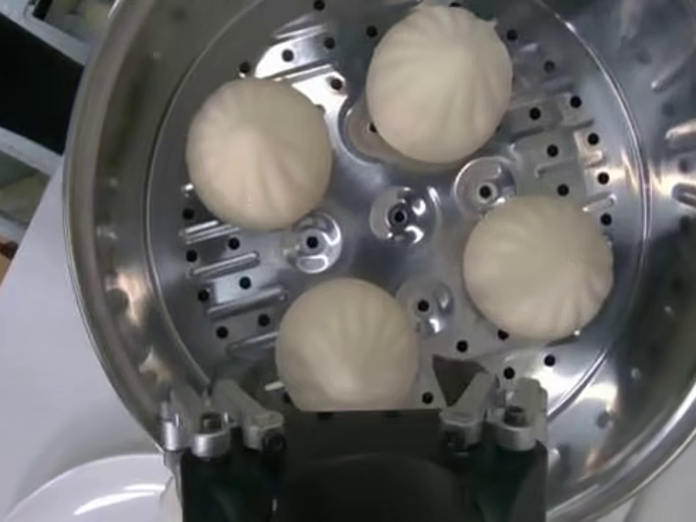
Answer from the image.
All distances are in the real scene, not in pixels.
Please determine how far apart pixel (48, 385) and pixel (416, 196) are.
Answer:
366 mm
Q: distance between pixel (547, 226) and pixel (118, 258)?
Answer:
209 mm
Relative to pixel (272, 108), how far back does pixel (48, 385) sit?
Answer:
185 mm
